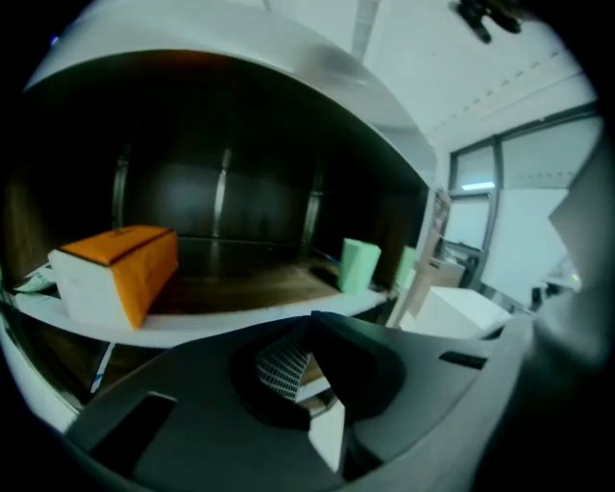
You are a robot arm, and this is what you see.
> Depth-wise, pixel [437, 292] or the pale green carton near [359, 265]: which comes first?
A: the pale green carton near [359, 265]
B: pixel [437, 292]
A
> Depth-wise, pixel [233, 273] or pixel [388, 194]: which comes first?
A: pixel [233, 273]
B: pixel [388, 194]
A
> Depth-wise, pixel [212, 222] or pixel [268, 186]: which comes first?
A: pixel [268, 186]
B: pixel [212, 222]
B
> Depth-wise, pixel [302, 256] or pixel [435, 193]: which comes first?
A: pixel [435, 193]
B: pixel [302, 256]
A
> Quick check: how far is pixel [437, 292] from the pale green carton near [359, 265]?
A: 2.389 m
B: 1.176 m
C: 4.855 m
B
